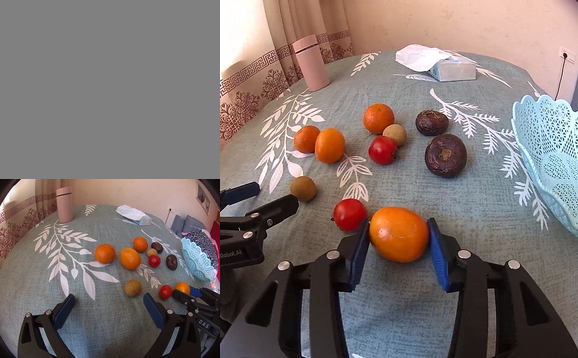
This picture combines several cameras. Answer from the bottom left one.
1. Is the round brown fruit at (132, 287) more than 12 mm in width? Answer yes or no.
Yes
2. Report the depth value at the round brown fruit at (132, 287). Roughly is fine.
12 cm
